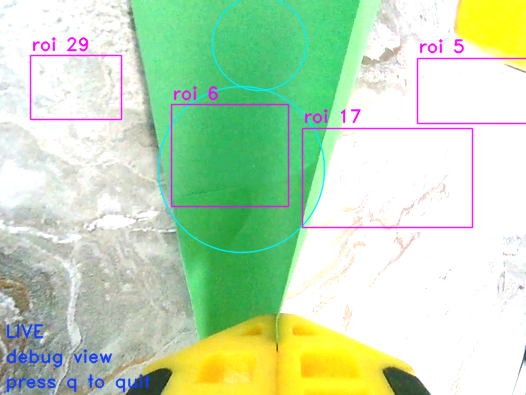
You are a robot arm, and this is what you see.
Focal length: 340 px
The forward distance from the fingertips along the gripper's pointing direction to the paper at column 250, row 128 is 2.2 cm.
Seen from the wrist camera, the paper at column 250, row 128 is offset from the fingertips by 0.7 cm to the left.
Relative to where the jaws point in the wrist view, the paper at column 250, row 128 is 5.1 cm up.
